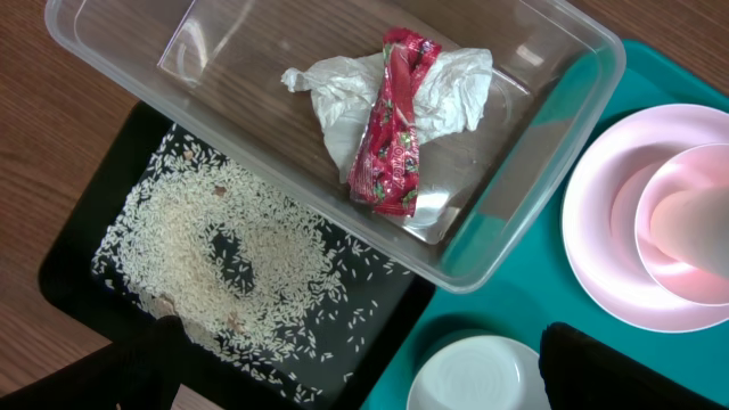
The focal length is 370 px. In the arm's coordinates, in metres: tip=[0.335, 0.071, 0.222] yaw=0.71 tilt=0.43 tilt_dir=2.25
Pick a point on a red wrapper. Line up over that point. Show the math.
Red wrapper: at (383, 180)
Spot straight below the gripper: (361, 238)
Gap right in the image ≈ 0.016 m
Gap up in the image ≈ 0.048 m
Image right, in the arm's axes = (cos(yaw), sin(yaw)) = (cos(0.71), sin(0.71)) = (0.758, 0.652)
Image up, in the arm's axes = (-sin(yaw), cos(yaw)) = (-0.652, 0.758)
Move = gap right · image right + gap up · image up = 0.016 · (0.758, 0.652) + 0.048 · (-0.652, 0.758) = (-0.019, 0.047) m
New position = tip + move = (0.335, 0.071) + (-0.019, 0.047) = (0.316, 0.118) m
Length of the move = √((-0.019)² + 0.047²) = 0.051 m
Lined up already (within 0.02 m)? 0.051 ≥ 0.02, so no
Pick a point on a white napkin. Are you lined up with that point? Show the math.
White napkin: at (343, 80)
Spot straight below the gripper: (361, 238)
Gap right in the image ≈ -0.014 m
Gap up in the image ≈ 0.117 m
Image right, in the arm's axes = (cos(yaw), sin(yaw)) = (cos(0.71), sin(0.71)) = (0.758, 0.652)
Image up, in the arm's axes = (-sin(yaw), cos(yaw)) = (-0.652, 0.758)
Move = gap right · image right + gap up · image up = -0.014 · (0.758, 0.652) + 0.117 · (-0.652, 0.758) = (-0.087, 0.080) m
New position = tip + move = (0.335, 0.071) + (-0.087, 0.080) = (0.248, 0.151) m
Length of the move = √((-0.087)² + 0.080²) = 0.118 m
Lined up (within 0.02 m)? 0.118 ≥ 0.02, so no
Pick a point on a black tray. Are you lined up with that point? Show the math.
Black tray: at (72, 290)
Spot straight below the gripper: (361, 238)
Gap right in the image ≈ -0.245 m
Gap up in the image ≈ -0.048 m
Image right, in the arm's axes = (cos(yaw), sin(yaw)) = (cos(0.71), sin(0.71)) = (0.758, 0.652)
Image up, in the arm's axes = (-sin(yaw), cos(yaw)) = (-0.652, 0.758)
Move = gap right · image right + gap up · image up = -0.245 · (0.758, 0.652) + (-0.048) · (-0.652, 0.758) = (-0.154, -0.196) m
New position = tip + move = (0.335, 0.071) + (-0.154, -0.196) = (0.181, -0.125) m
Length of the move = √((-0.154)² + (-0.196)²) = 0.249 m
Lined up (within 0.02 m)? 0.249 ≥ 0.02, so no
